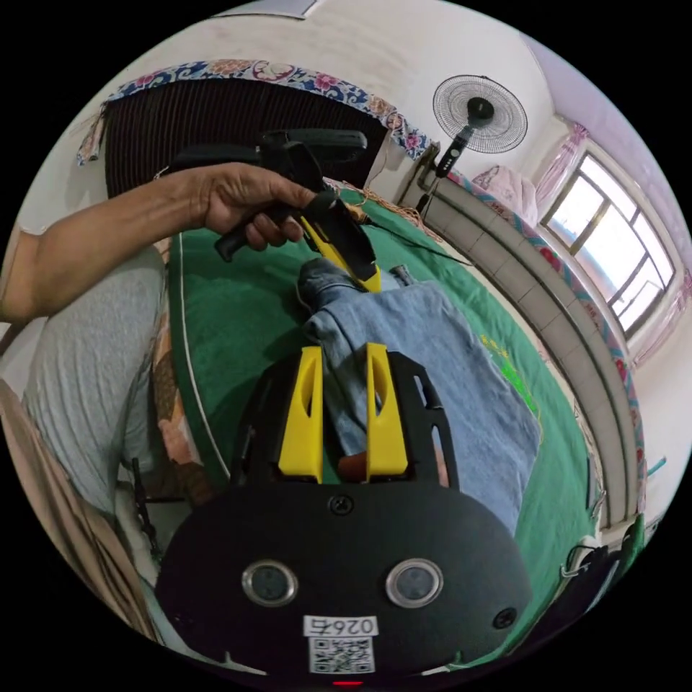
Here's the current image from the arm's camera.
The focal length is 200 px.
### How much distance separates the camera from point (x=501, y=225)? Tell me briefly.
The z-distance from the camera to point (x=501, y=225) is 3.5ft.

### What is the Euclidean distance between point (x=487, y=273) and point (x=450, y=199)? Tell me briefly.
A straight line from point (x=487, y=273) to point (x=450, y=199) would be 2.2ft long.

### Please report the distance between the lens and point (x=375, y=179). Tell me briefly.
The depth of point (x=375, y=179) is 4.1ft.

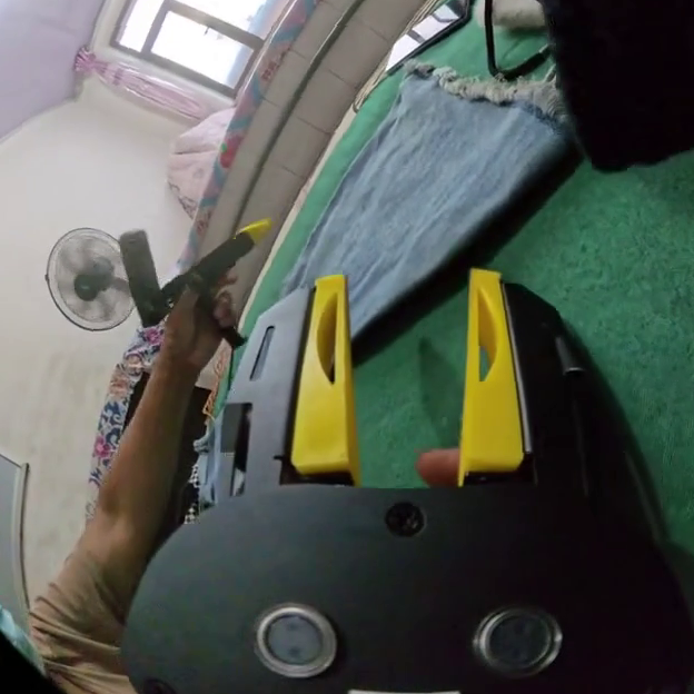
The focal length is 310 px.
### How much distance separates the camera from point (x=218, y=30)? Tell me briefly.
The z-distance from the camera to point (x=218, y=30) is 7.0ft.

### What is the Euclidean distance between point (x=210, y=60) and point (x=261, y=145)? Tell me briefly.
A straight line from point (x=210, y=60) to point (x=261, y=145) would be 8.7ft long.

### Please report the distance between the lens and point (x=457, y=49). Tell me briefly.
The depth of point (x=457, y=49) is 0.9ft.

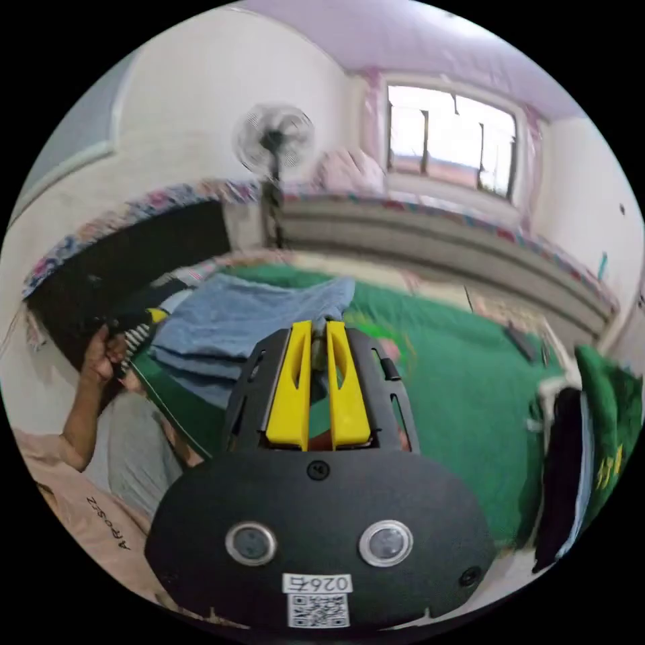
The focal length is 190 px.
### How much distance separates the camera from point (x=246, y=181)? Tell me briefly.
The z-distance from the camera to point (x=246, y=181) is 4.3ft.

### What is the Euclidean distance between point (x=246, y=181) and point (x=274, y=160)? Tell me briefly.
A straight line from point (x=246, y=181) to point (x=274, y=160) would be 1.5ft long.

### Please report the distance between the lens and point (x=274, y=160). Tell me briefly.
The depth of point (x=274, y=160) is 3.4ft.

